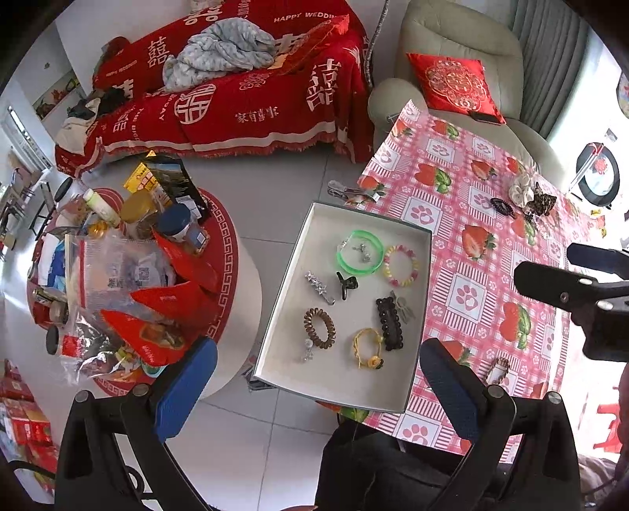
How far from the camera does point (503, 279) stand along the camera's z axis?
0.365 metres

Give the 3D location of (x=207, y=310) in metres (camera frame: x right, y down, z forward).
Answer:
(-0.249, 0.096, 0.508)

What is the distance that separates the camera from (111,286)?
0.468 metres

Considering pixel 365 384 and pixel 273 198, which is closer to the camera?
pixel 365 384

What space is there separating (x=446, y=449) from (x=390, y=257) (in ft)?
1.093

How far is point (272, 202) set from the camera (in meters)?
1.116

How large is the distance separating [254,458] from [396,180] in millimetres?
1020

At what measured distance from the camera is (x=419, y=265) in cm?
37.5

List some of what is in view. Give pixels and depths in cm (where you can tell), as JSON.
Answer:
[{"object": "yellow bracelet", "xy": [368, 347]}, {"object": "white tray", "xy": [423, 251], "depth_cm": 38.2}, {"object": "gold-brown bracelet", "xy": [497, 370]}, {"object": "brown coil tie", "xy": [319, 327]}, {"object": "green bangle", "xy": [360, 251]}, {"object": "strawberry-print table", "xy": [464, 244], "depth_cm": 39.9}]

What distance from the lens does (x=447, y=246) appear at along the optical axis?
0.398 m

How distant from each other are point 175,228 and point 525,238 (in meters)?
0.830

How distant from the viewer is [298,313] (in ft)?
1.155

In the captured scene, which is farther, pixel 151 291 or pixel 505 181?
pixel 505 181

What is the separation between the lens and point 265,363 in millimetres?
322

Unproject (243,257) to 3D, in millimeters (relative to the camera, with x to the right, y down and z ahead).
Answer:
(-217, -34, 693)

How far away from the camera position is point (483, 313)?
344 mm

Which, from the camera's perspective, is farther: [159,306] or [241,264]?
[241,264]

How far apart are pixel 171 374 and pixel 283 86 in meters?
1.174
